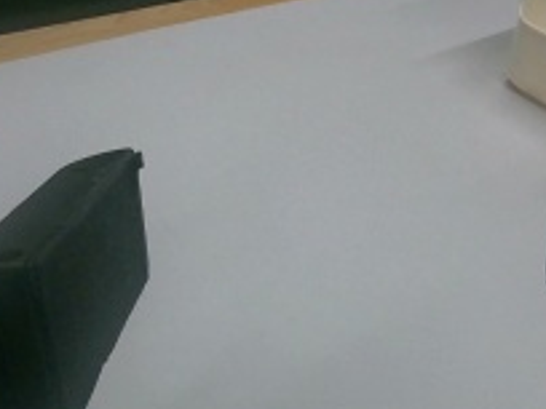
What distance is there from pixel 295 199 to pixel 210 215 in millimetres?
45

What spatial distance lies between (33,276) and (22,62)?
1.125ft

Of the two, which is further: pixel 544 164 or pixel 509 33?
pixel 509 33

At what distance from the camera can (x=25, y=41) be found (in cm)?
42.3

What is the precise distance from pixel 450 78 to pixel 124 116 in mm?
226

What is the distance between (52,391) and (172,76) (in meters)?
0.320

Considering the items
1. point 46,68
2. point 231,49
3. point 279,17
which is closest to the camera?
point 46,68

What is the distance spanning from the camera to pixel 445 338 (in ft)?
0.773

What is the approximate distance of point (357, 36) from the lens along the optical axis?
1.468 ft

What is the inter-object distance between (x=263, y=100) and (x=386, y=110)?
0.079 metres

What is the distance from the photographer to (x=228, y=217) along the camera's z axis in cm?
28.1

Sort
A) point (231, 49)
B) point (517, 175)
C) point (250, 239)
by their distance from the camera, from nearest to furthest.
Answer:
point (250, 239) < point (517, 175) < point (231, 49)

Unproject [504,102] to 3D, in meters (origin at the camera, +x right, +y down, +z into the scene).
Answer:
(0.159, -0.070, 0.388)

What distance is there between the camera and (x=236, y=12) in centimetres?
50.0

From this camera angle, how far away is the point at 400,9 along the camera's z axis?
49.6 centimetres

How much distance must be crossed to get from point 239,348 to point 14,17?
1829 mm

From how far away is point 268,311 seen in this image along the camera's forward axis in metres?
0.239

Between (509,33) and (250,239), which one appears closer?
(250,239)

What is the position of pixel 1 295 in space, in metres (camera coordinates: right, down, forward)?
(-0.033, 0.011, 0.072)

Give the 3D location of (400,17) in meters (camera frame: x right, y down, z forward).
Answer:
(0.108, -0.157, 0.483)

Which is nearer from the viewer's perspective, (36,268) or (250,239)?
(36,268)

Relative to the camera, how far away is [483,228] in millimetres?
289

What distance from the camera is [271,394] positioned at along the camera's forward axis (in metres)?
0.211
